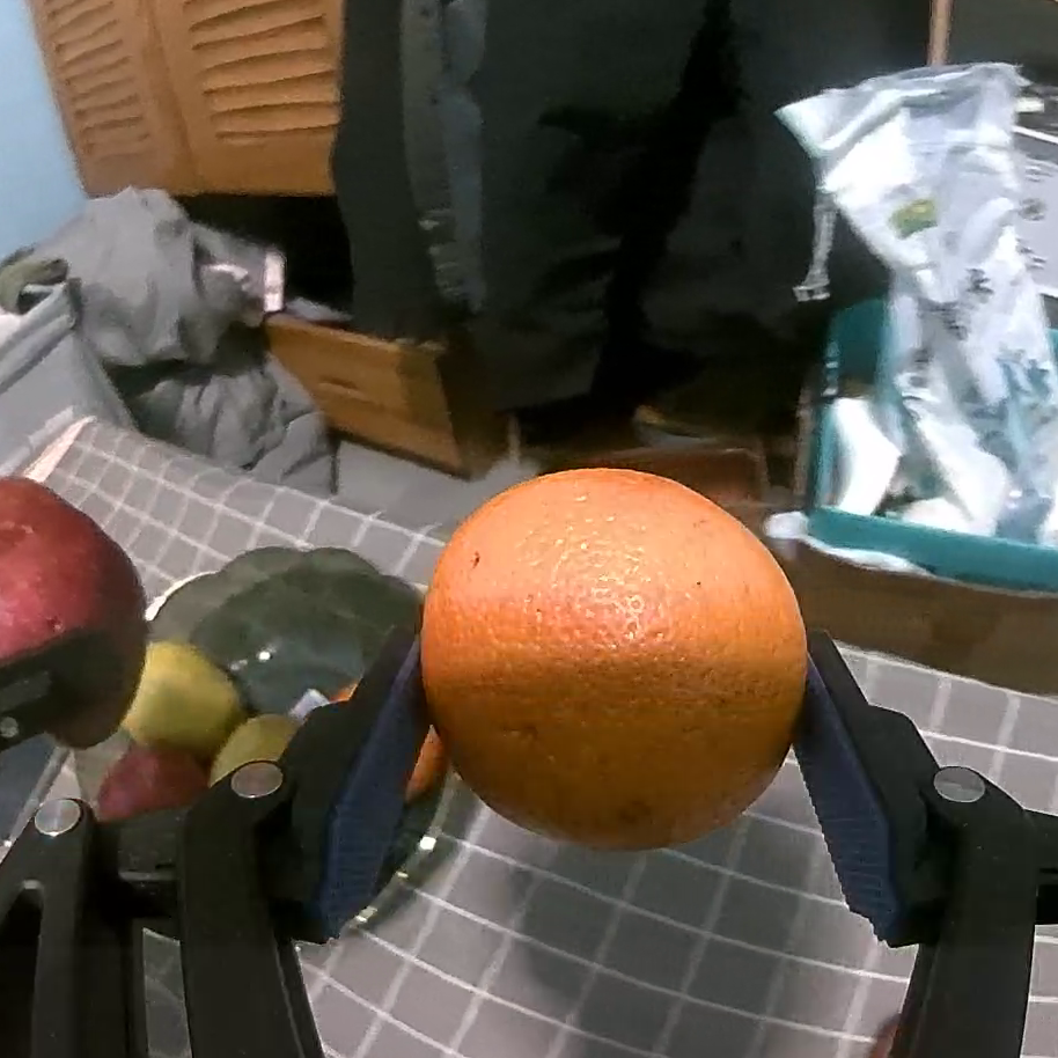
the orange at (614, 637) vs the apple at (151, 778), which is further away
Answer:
the apple
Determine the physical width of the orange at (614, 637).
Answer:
5.6 centimetres
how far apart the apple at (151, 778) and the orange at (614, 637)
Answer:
32.7 centimetres
